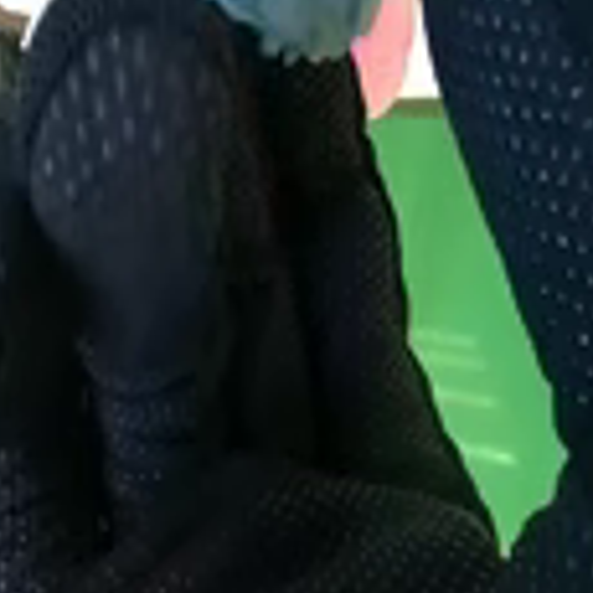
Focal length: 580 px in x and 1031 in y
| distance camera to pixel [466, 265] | 78.3 centimetres |
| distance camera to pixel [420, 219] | 79.9 centimetres |
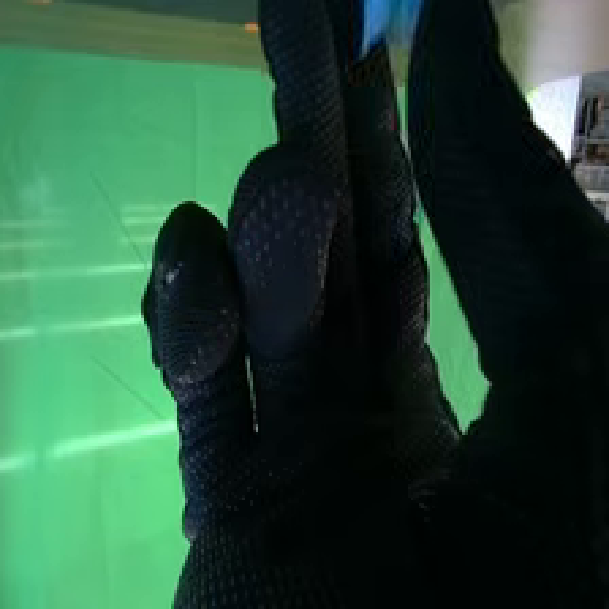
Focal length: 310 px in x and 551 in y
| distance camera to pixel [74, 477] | 67.5 centimetres |
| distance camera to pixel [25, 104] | 58.2 centimetres |
